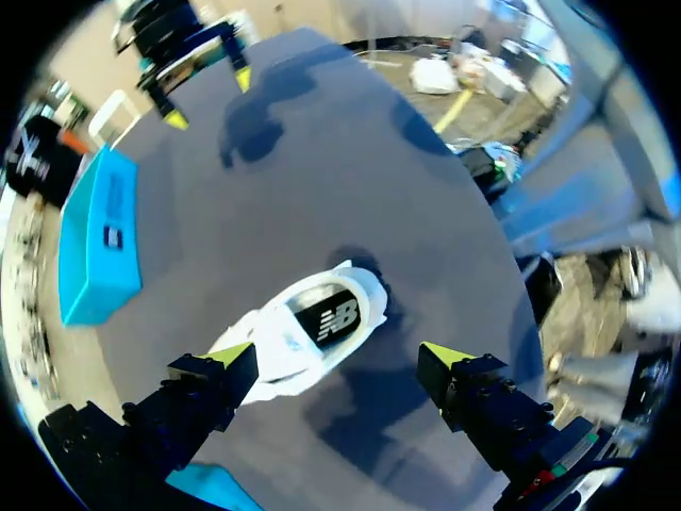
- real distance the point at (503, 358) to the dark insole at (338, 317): 278 millimeters.
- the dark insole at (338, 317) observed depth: 250 millimeters.
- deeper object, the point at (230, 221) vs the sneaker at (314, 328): The point at (230, 221).
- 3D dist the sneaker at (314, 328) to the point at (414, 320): 135 millimeters.
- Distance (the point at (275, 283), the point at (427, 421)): 311 millimeters.
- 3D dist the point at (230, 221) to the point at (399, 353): 322 millimeters.
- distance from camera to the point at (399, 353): 279 millimeters.
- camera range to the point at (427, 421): 257 millimeters.
